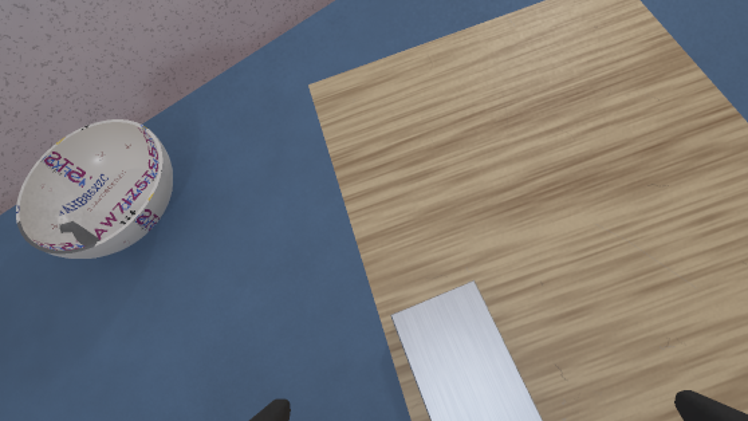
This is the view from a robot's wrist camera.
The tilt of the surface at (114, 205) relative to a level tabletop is 0°.
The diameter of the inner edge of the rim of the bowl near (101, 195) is 101mm.
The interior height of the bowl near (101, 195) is 34mm.
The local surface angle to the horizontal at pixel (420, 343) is 0°.
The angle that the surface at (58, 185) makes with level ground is 62°.
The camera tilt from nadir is 30°.
